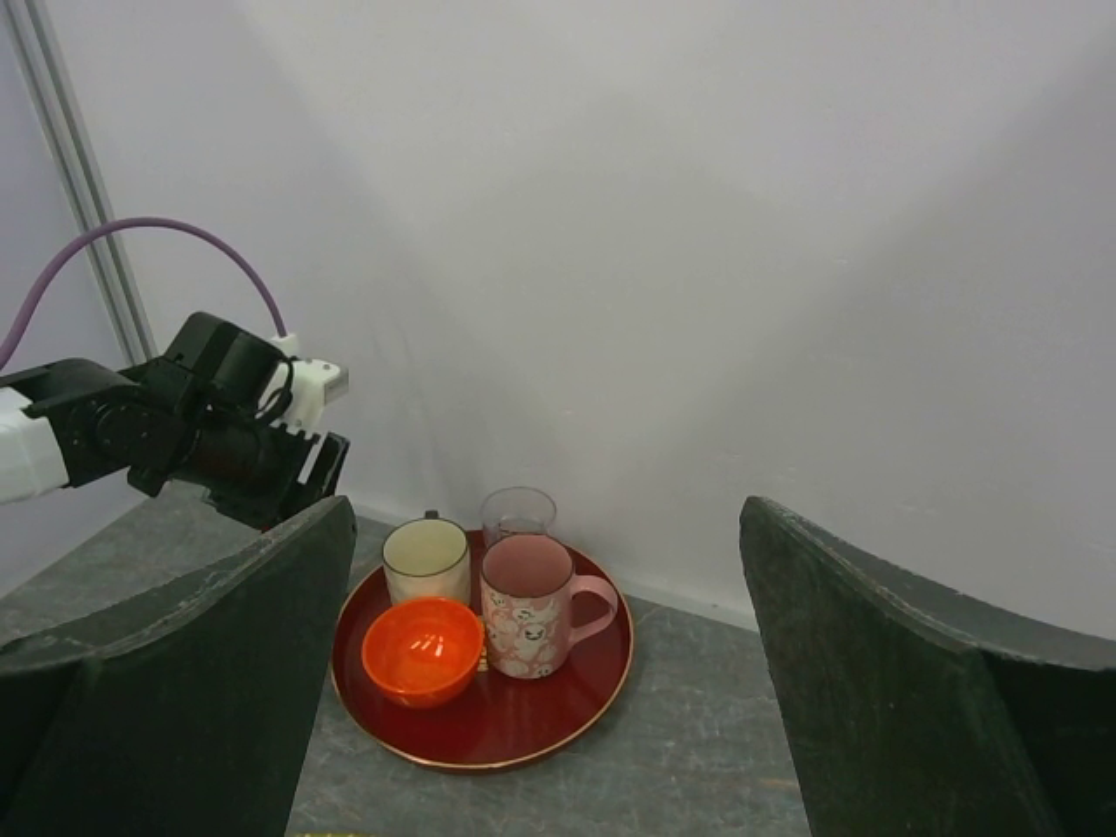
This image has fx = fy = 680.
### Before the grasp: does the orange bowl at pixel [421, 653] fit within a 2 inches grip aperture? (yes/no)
no

